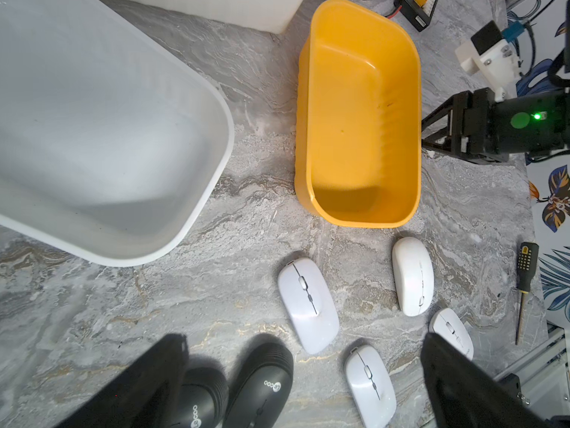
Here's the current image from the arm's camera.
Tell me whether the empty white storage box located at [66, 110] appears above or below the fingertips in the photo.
Above.
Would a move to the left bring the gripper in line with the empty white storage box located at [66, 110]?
Yes.
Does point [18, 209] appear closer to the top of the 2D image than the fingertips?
Yes.
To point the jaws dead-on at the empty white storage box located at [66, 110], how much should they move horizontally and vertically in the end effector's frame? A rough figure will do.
22 centimetres left; 6 centimetres up.
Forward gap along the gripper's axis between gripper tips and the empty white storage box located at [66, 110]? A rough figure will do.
18 centimetres.
